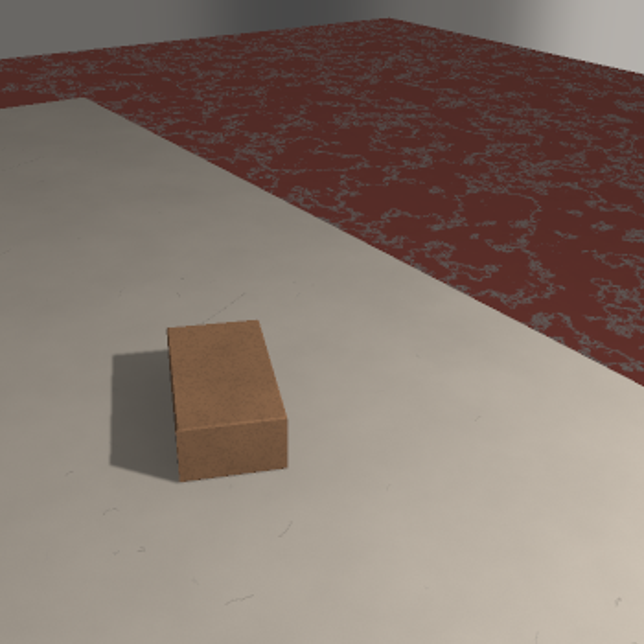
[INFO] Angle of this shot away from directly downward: 60°
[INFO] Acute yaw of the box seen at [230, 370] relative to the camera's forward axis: 13°
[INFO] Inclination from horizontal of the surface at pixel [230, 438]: 90°
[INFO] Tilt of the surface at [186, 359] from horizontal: 0°
